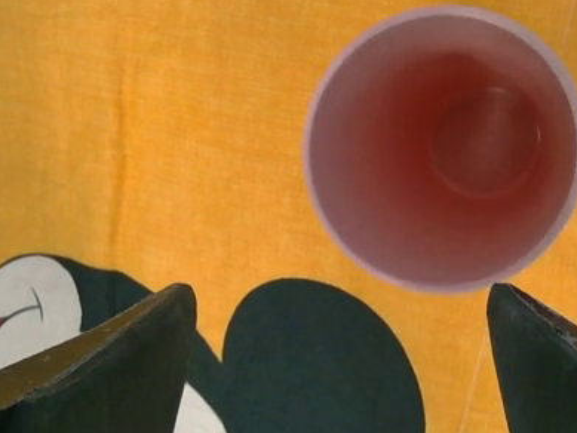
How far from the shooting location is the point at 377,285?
32.4 cm

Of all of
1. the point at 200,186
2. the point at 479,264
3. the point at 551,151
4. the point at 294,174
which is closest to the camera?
the point at 479,264

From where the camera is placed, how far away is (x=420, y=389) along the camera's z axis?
0.330 m

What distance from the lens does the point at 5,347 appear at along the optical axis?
0.449 metres

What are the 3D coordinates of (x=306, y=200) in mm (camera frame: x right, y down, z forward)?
(10, -9, 326)

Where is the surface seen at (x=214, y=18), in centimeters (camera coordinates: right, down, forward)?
(-4.0, -10.8, 32.1)

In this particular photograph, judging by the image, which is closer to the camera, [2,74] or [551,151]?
[551,151]

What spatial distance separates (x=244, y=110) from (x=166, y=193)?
75 millimetres

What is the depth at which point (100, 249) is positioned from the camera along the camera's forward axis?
0.391 m

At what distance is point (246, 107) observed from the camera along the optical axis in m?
0.325

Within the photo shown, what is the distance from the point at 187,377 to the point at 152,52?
0.207 m

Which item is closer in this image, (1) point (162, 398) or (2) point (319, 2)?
(1) point (162, 398)

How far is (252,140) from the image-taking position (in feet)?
1.079

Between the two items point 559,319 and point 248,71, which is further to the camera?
point 248,71

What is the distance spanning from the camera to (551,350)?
100 mm

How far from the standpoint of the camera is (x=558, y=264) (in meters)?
0.285

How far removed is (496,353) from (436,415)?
0.692 ft

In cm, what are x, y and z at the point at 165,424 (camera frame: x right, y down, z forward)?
(-2.7, 4.6, 13.1)

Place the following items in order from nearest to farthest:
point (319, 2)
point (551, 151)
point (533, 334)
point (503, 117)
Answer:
1. point (533, 334)
2. point (551, 151)
3. point (503, 117)
4. point (319, 2)

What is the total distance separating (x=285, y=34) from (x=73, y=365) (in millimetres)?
248

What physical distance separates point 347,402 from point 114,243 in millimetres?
178

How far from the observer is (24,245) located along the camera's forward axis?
0.416 meters

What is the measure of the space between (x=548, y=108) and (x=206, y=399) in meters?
0.281
